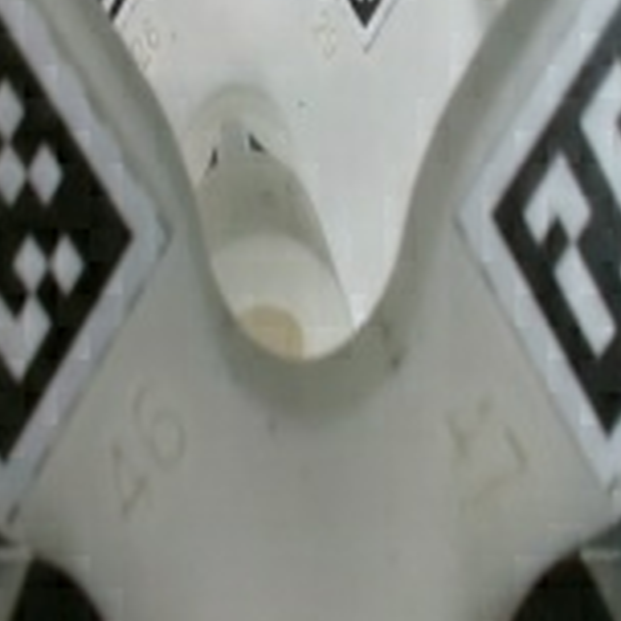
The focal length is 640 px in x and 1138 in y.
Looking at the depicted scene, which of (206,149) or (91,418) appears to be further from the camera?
(206,149)

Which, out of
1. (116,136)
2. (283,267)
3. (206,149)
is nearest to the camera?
(116,136)

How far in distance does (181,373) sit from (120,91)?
18 mm

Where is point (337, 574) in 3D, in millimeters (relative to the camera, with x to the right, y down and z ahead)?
(3, 17, 77)

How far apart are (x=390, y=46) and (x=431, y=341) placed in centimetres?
16.2

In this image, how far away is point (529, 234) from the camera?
68mm

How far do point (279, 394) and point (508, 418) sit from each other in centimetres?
2.5

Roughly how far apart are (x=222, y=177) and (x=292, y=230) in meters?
0.035

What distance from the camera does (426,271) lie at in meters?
0.069

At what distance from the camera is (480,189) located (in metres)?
0.067

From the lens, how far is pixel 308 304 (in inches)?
5.35

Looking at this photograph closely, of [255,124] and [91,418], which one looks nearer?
[91,418]

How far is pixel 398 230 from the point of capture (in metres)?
0.237

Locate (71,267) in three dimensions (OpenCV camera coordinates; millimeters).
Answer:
(-25, -2, 65)

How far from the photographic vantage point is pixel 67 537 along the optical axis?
0.073 metres

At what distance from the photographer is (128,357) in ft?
0.225

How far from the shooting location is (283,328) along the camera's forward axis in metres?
0.137

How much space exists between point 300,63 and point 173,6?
4.4 cm

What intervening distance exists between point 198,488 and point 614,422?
0.151 ft

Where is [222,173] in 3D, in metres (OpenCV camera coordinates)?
(-0.023, -0.020, 0.165)

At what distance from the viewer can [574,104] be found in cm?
6.6

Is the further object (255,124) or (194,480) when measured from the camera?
(255,124)

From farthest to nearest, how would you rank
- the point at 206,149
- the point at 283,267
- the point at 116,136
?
the point at 206,149, the point at 283,267, the point at 116,136
